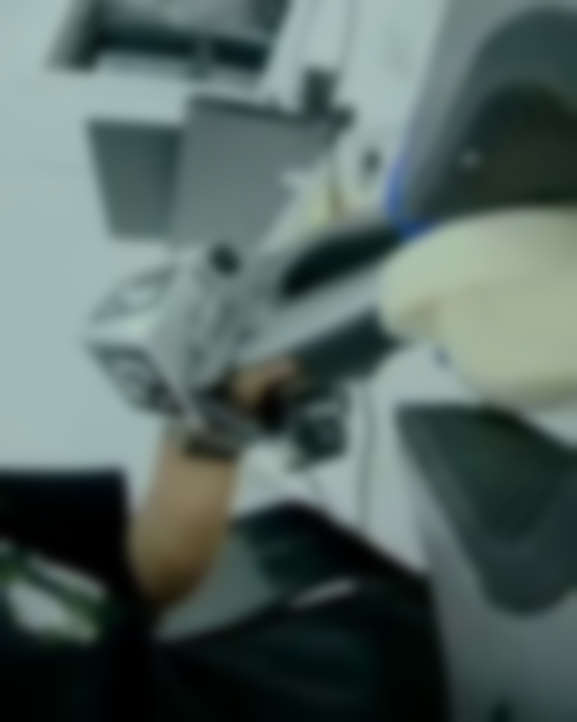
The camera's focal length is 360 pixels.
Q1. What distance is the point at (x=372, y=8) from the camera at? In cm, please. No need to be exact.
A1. 41 centimetres

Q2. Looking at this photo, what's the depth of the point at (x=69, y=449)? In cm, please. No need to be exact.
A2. 121 centimetres

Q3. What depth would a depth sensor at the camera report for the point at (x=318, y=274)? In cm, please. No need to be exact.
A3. 20 centimetres

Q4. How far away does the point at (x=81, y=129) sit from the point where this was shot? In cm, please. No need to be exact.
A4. 128 centimetres

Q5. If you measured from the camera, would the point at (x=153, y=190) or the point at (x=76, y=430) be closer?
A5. the point at (x=153, y=190)

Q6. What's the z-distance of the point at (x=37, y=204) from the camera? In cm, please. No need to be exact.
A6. 121 centimetres

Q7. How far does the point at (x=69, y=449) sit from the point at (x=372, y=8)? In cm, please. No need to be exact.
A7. 153 centimetres

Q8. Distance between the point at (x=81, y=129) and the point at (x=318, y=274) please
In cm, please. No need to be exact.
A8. 174 centimetres

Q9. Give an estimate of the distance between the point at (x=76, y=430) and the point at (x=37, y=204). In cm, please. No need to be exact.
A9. 96 centimetres

